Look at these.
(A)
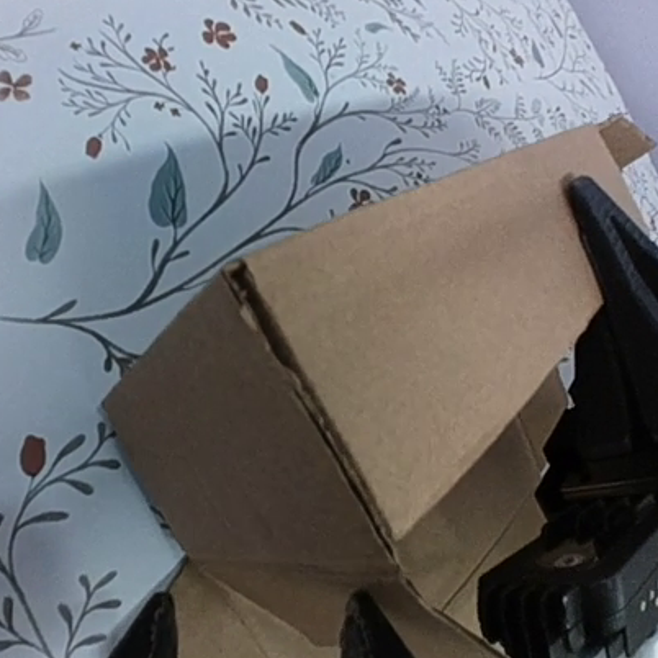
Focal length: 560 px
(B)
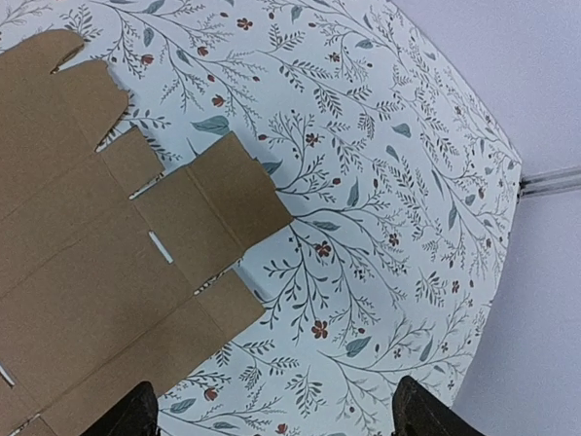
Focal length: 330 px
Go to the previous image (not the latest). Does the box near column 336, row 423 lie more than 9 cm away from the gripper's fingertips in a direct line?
No

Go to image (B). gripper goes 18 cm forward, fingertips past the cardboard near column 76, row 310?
Yes

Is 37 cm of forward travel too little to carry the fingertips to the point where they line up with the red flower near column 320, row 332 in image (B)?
No

